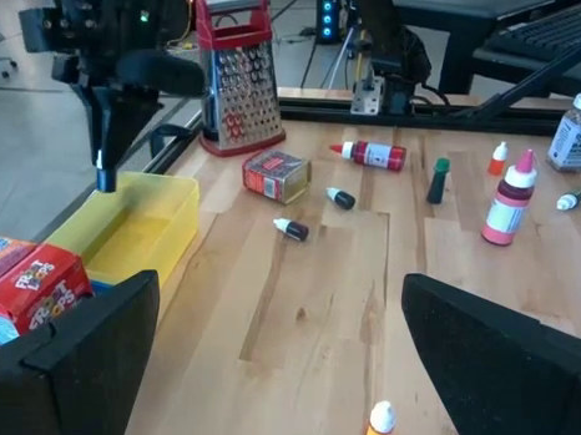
How far am I from the tray at [136, 221], measured at the fingertips? Round it.
Answer:
42 cm
